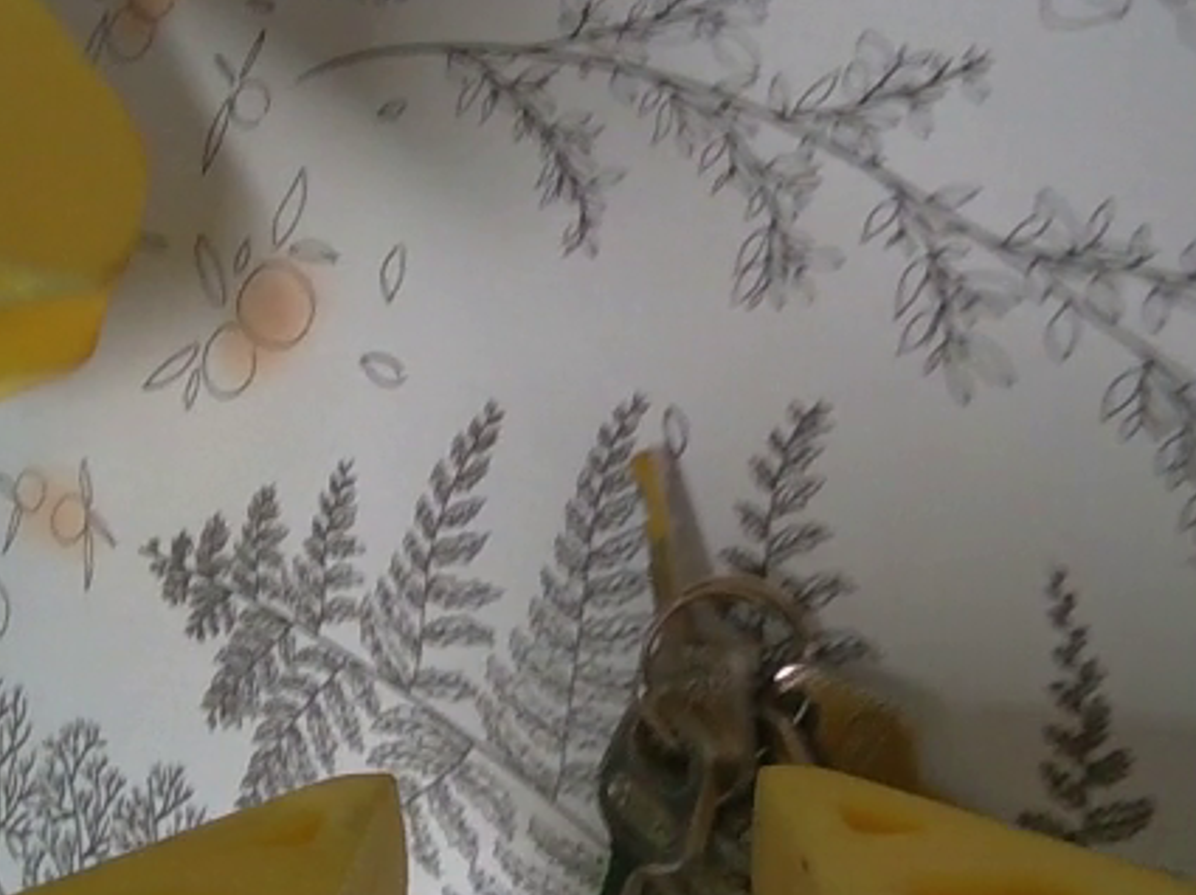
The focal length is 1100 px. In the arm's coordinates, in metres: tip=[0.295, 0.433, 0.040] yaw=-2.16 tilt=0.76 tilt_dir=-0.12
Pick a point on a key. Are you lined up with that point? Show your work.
Key: pixel (657, 544)
Going straight down, the gripper lands at: (658, 791)
Offset right in the picture ≈ -0.001 m
Offset up in the picture ≈ 0.026 m
Picture right, in the arm's axes = (cos(yaw), sin(yaw)) = (cos(-2.16), sin(-2.16)) = (-0.556, -0.831)
Picture up, in the arm's axes = (-sin(yaw), cos(yaw)) = (0.831, -0.556)
Move = offset right × picture right + offset up × picture up = -0.001 × (-0.556, -0.831) + 0.026 × (0.831, -0.556) = (0.022, -0.014) m
Goal = tip + move = (0.295, 0.433) + (0.022, -0.014) = (0.317, 0.419) m
Length of the move = √(0.022² + (-0.014)²) = 0.026 m
Lined up (within 0.02 m)? 0.026 ≥ 0.02, so no
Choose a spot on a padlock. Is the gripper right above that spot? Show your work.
Padlock: pixel (868, 727)
Going straight down, the gripper lands at: (658, 791)
Offset right in the picture ≈ 0.021 m
Offset up in the picture ≈ 0.007 m
Picture right, in the arm's axes = (cos(yaw), sin(yaw)) = (cos(-2.16), sin(-2.16)) = (-0.556, -0.831)
Picture up, in the arm's axes = (-sin(yaw), cos(yaw)) = (0.831, -0.556)
Move = offset right × picture right + offset up × picture up = 0.021 × (-0.556, -0.831) + 0.007 × (0.831, -0.556) = (-0.006, -0.021) m
Goal = tip + move = (0.295, 0.433) + (-0.006, -0.021) = (0.289, 0.412) m
Length of the move = √((-0.006)² + (-0.021)²) = 0.022 m
Lined up (within 0.02 m)? 0.022 ≥ 0.02, so no
